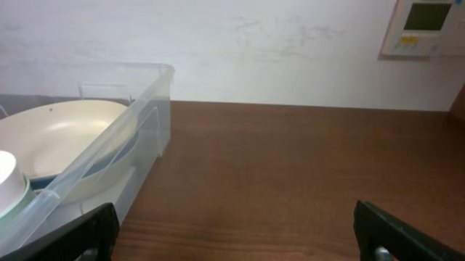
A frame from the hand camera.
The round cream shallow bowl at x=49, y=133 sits 412 millimeters from the gripper's fingertips.
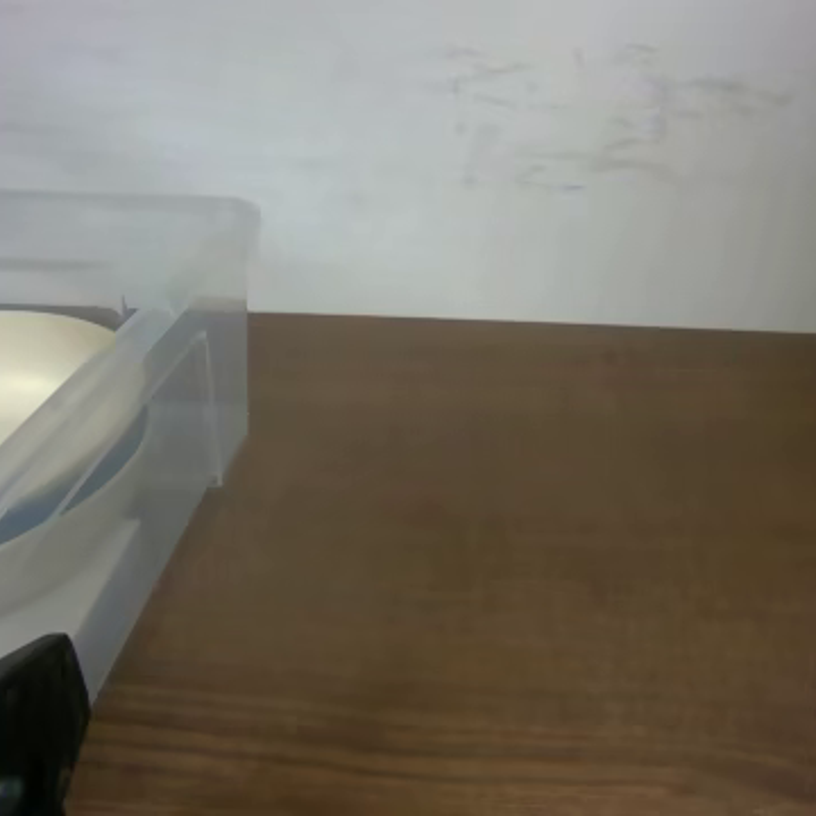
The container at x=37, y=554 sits 186 millimeters from the gripper's fingertips.
